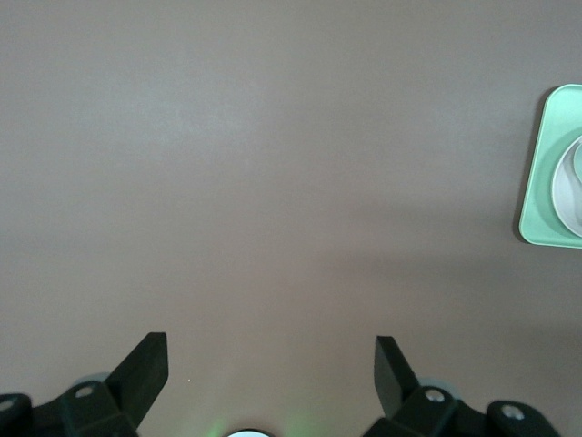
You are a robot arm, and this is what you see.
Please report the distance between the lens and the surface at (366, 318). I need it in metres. 0.648 m
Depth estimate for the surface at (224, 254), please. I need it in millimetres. 633 mm
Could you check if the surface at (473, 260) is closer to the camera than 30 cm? Nope
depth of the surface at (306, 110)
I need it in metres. 0.589 m
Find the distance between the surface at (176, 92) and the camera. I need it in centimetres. 58.8 cm
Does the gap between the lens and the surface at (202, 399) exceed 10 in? Yep
